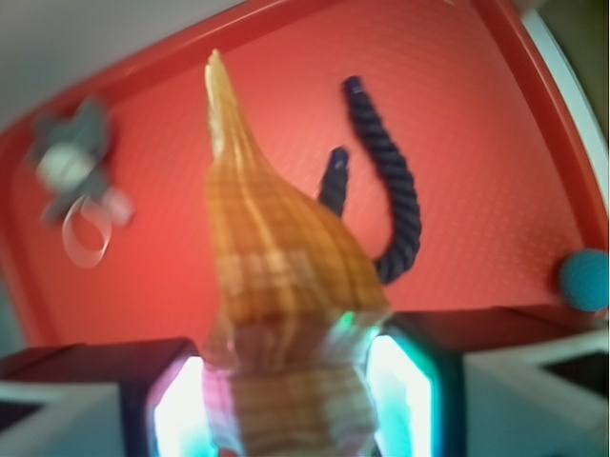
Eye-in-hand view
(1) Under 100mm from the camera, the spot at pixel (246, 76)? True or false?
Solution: false
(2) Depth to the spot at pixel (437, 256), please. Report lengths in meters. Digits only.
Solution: 0.214
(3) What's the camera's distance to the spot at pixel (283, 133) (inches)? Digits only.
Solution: 8.6
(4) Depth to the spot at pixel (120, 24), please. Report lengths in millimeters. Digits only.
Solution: 217
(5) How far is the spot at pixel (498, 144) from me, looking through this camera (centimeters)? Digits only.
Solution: 21.1
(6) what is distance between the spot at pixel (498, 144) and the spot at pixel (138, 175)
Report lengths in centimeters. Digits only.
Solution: 25.6
